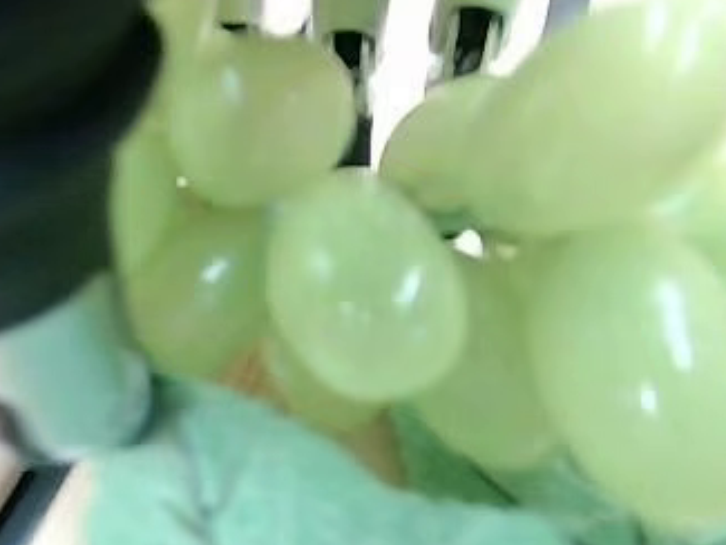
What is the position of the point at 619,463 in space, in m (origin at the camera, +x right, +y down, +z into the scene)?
(0.046, 0.035, 0.141)

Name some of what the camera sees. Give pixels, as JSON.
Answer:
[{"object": "green grapes", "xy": [561, 255]}]

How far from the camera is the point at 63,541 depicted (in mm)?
138

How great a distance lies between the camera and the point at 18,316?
0.290ft

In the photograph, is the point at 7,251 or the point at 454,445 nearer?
the point at 7,251

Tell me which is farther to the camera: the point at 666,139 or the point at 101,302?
the point at 666,139

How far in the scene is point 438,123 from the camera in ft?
0.507

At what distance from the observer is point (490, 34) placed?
168 millimetres

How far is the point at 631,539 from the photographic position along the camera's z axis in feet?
0.482

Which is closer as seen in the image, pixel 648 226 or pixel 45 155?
pixel 45 155

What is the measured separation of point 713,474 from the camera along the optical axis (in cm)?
13.6

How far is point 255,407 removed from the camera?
14.1 cm

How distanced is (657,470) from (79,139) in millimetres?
115

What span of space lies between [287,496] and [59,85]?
94mm

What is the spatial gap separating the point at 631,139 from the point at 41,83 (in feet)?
0.345

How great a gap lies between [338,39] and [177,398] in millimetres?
86

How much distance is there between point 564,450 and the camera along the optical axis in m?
0.152

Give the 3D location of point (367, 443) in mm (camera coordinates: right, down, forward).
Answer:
(1, 36, 152)
